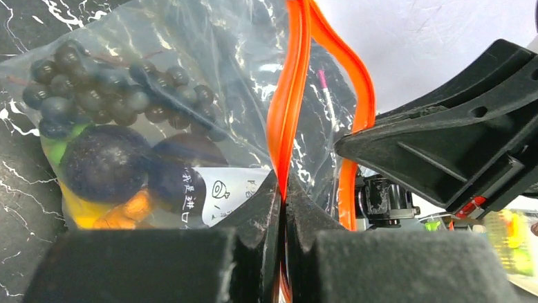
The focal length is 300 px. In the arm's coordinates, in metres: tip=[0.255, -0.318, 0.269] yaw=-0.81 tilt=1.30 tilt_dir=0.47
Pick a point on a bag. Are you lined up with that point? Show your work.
Bag: pixel (159, 53)
Spot straight below the gripper: (119, 207)
Gap right in the image ≈ 0.015 m
Gap up in the image ≈ 0.200 m
Image right, in the arm's axes = (cos(yaw), sin(yaw)) = (cos(-0.81), sin(-0.81)) = (0.689, -0.724)
Image up, in the arm's axes = (-sin(yaw), cos(yaw)) = (0.724, 0.689)
Move = gap right * image right + gap up * image up = 0.015 * (0.689, -0.724) + 0.200 * (0.724, 0.689) = (0.155, 0.127) m
New position = tip + move = (0.255, -0.318) + (0.155, 0.127) = (0.410, -0.191) m
Length of the move = sqrt(0.155^2 + 0.127^2) = 0.200 m
Lined up (within 0.02 m)? 0.200 >= 0.02, so no
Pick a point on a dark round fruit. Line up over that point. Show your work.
Dark round fruit: pixel (36, 92)
Spot straight below the gripper: (119, 207)
Gap right in the image ≈ -0.094 m
Gap up in the image ≈ 0.102 m
Image right, in the arm's axes = (cos(yaw), sin(yaw)) = (cos(-0.81), sin(-0.81)) = (0.689, -0.724)
Image up, in the arm's axes = (-sin(yaw), cos(yaw)) = (0.724, 0.689)
Move = gap right * image right + gap up * image up = -0.094 * (0.689, -0.724) + 0.102 * (0.724, 0.689) = (0.009, 0.138) m
New position = tip + move = (0.255, -0.318) + (0.009, 0.138) = (0.264, -0.180) m
Length of the move = sqrt(0.009^2 + 0.138^2) = 0.138 m
Lined up to begin with (within 0.02 m)? 0.138 >= 0.02, so no
